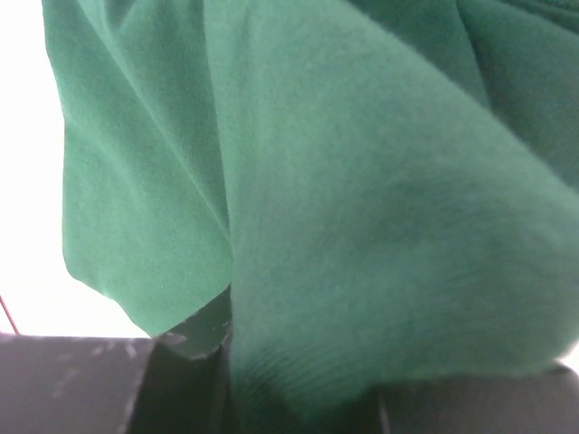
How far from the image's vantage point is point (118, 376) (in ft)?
0.115

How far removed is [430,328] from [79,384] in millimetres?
47

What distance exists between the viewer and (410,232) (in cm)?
6.3

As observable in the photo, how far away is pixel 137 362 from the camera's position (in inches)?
1.39

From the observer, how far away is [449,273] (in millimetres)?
57

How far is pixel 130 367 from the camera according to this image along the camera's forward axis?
0.116 feet

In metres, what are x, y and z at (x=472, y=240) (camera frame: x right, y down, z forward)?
(0.030, 0.003, 0.057)

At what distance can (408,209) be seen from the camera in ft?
0.209

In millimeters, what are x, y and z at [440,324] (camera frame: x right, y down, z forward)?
(23, 15, 55)

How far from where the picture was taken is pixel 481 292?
0.055 meters

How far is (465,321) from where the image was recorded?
0.054 meters

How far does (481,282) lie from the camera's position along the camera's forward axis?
5.5 cm

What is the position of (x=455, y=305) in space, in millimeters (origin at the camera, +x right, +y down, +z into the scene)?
(26, 12, 55)
